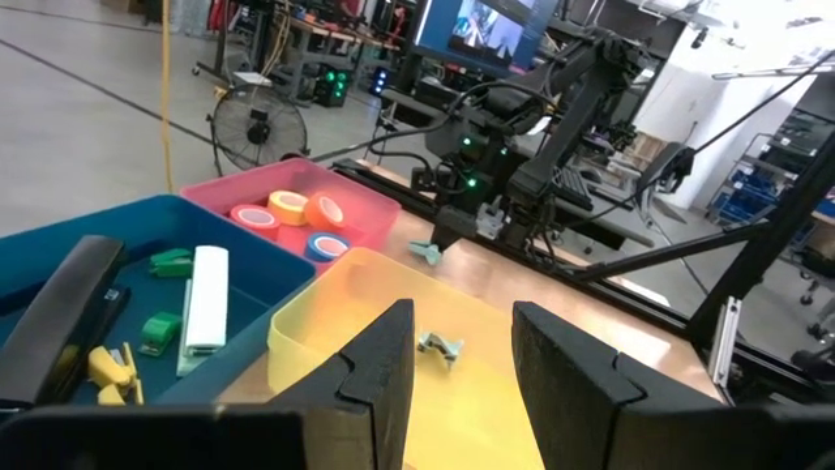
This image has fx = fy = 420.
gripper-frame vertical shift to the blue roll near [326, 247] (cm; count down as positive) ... 13.6
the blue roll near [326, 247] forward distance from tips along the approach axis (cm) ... 40.3
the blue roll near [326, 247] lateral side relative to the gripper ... left
